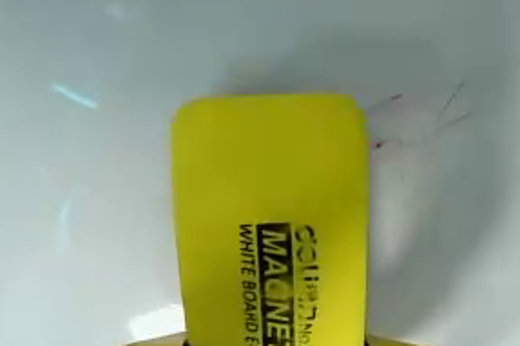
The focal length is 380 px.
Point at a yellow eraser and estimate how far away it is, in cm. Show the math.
Location: (270, 171)
Endpoints: (182, 278), (365, 278)
Apparent size = 365 − 182 = 183 px
True size ≈ 4.4 cm
Distance from the camera = focal length × true size / apparent size = 380 × 4.4 / 183 = 9.1 cm
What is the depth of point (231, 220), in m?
0.088
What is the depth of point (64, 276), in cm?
12.6
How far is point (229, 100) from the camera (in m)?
0.090
